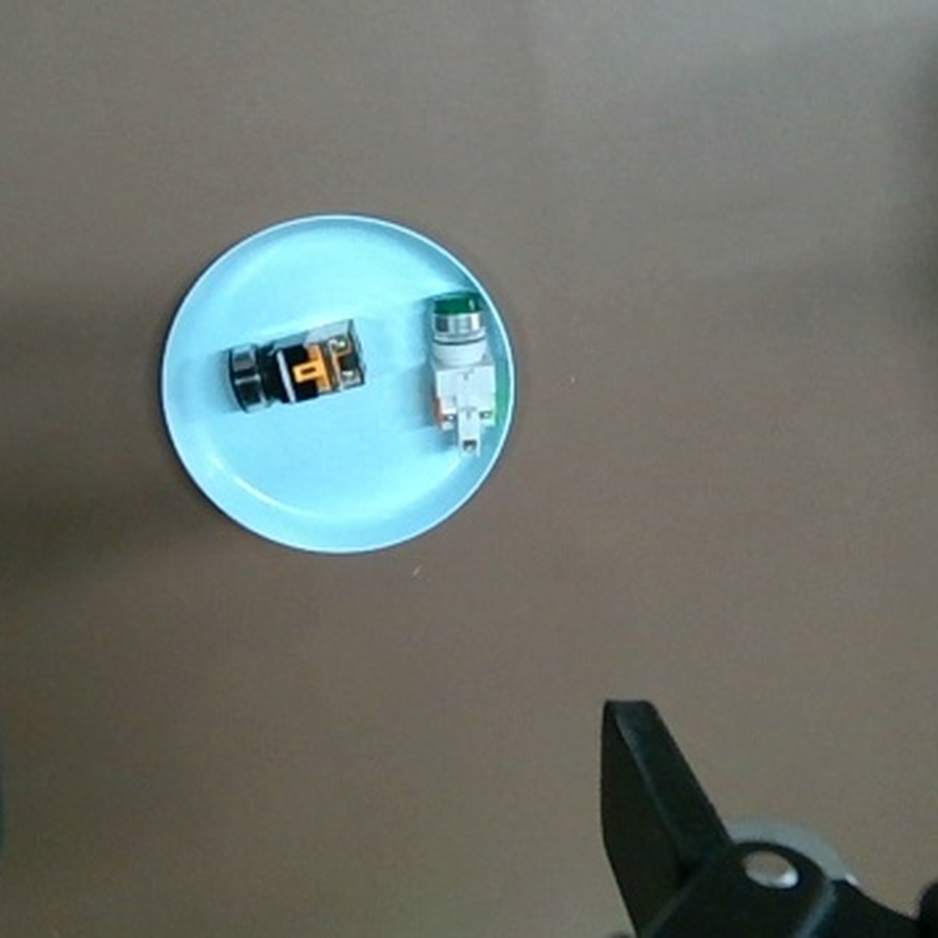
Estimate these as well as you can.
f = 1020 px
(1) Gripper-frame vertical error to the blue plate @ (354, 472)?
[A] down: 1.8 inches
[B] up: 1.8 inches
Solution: [A] down: 1.8 inches
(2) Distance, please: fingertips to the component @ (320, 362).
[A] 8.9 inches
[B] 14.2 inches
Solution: [B] 14.2 inches
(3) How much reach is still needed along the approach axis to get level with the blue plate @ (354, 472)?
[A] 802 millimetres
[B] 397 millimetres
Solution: [B] 397 millimetres
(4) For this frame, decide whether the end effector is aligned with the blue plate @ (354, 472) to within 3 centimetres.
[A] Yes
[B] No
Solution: [B] No
